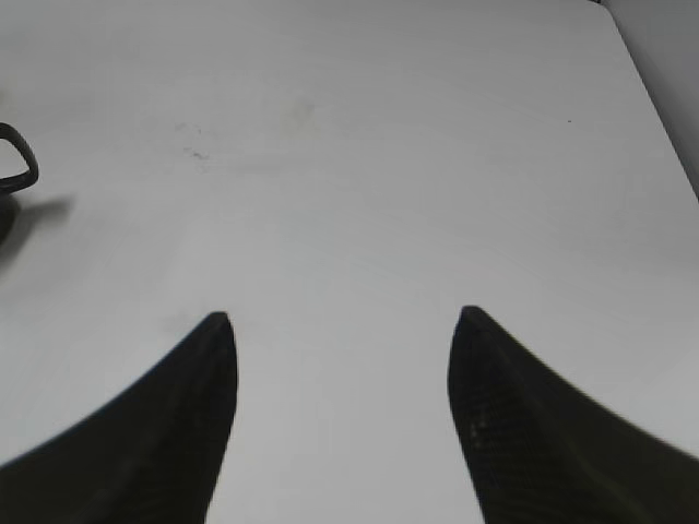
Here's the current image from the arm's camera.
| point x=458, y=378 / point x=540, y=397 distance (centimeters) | 3.2 |
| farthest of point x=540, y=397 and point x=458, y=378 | point x=458, y=378 |
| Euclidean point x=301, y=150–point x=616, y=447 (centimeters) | 40.2 |
